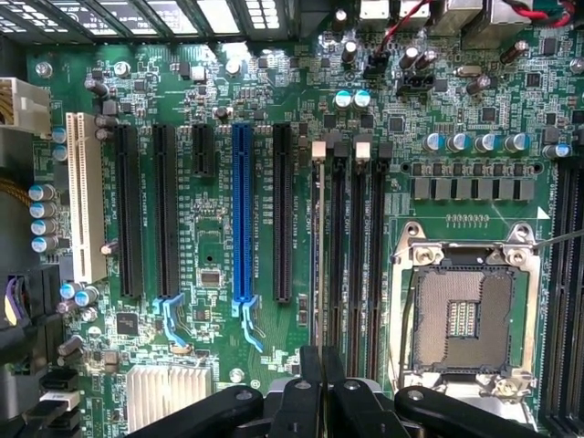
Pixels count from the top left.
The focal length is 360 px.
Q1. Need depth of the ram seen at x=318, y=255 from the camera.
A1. 18.9 centimetres.

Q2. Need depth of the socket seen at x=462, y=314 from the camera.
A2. 18.9 centimetres.

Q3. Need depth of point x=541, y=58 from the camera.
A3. 17.6 centimetres.

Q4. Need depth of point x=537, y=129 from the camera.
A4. 17.9 centimetres.

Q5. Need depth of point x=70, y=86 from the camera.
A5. 18.8 centimetres.

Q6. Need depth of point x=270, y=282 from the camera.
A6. 19.4 centimetres.

